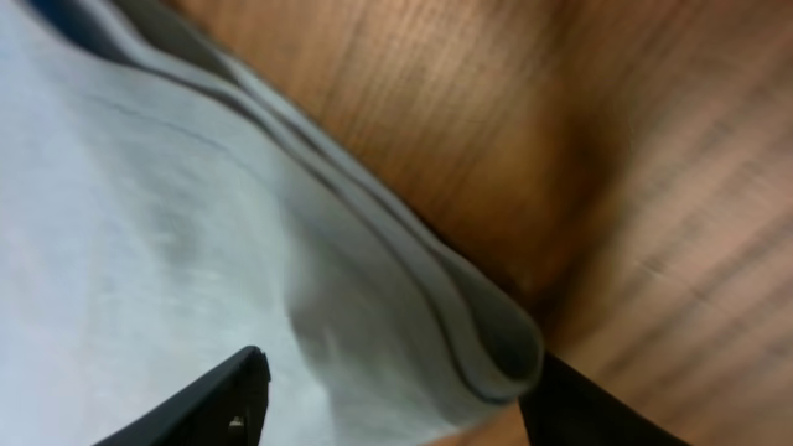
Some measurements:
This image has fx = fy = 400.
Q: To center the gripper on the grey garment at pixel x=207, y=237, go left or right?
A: left
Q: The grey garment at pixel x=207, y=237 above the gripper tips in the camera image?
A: yes
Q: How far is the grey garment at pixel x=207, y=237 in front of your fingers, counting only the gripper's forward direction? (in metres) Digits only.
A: 0.023
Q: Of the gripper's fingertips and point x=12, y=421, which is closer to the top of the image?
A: the gripper's fingertips
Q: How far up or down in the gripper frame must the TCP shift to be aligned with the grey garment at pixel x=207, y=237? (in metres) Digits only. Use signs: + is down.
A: -0.023
